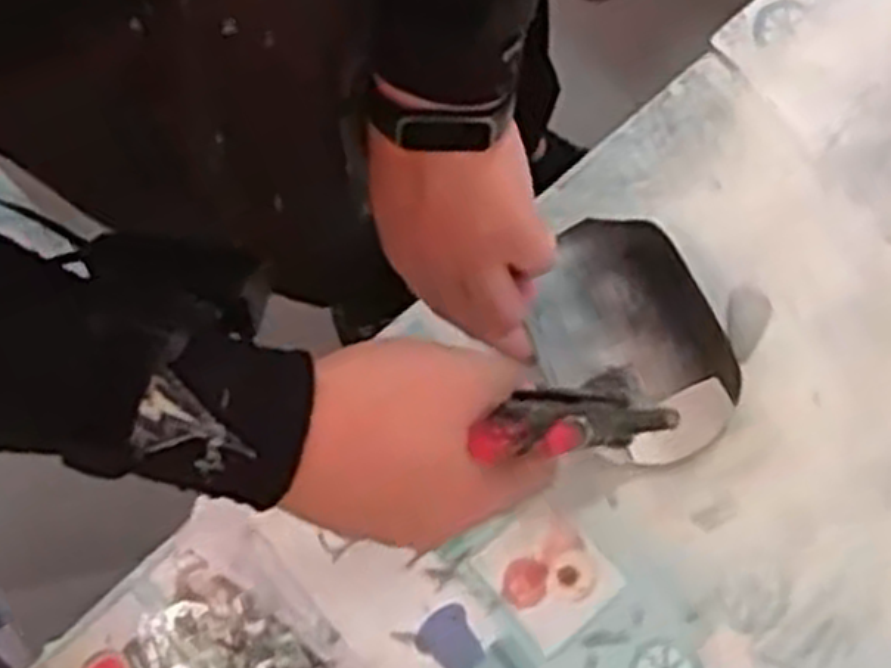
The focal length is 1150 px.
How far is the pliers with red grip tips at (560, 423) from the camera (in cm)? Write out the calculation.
Edges: (468, 434), (676, 412)
Physical size ~ 8.5 cm
Size in the image = sqrt((676 - 468)**2 + (434 - 412)**2) = 209 px
Distance from the camera = focal length * physical size / size in the image = 1150 * 8.5 / 209 = 46.8 cm
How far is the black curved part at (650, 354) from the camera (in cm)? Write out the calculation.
Edges: (638, 218), (638, 466)
Physical size ~ 14.0 cm
Size in the image = 466 - 218 = 248 px
Distance from the camera = focal length * physical size / size in the image = 1150 * 14.0 / 248 = 64.9 cm
